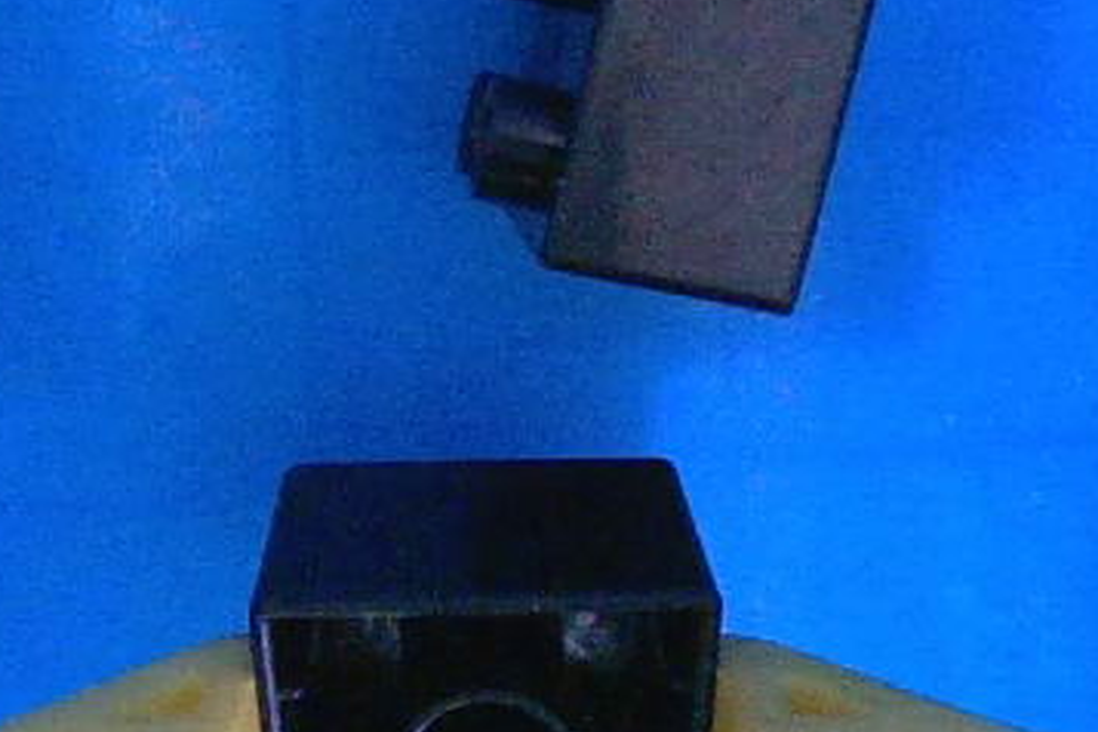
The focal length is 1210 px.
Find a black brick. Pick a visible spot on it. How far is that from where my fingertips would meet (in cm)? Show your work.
Where the fingertips would meet: pixel (487, 707), depth ≈ 9.3 cm
Black brick: pixel (481, 570), depth ≈ 8.3 cm
Forward = object depth − fingertip depth = 8.3 − 9.3 = -1.0 cm
Right of the fingertips ≈ -0.1 cm
Down from the fingertips ≈ -1.3 cm
Straight-line distance = √(forward² + right² + down²) = √((-1.0)² + (-0.1)² + (-1.3)²) = 1.6 cm
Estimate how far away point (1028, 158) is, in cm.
12.0
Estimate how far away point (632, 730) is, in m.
0.087
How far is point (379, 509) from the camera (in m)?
0.091
